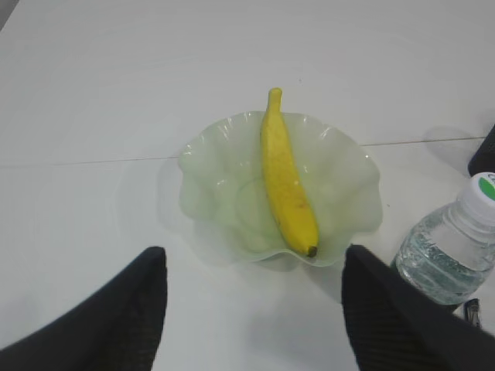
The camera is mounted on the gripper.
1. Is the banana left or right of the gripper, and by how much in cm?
3.8 to the right
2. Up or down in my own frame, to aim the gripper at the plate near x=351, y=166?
down
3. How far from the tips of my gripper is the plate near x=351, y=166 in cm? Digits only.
33.7
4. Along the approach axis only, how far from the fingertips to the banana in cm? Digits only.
29.0
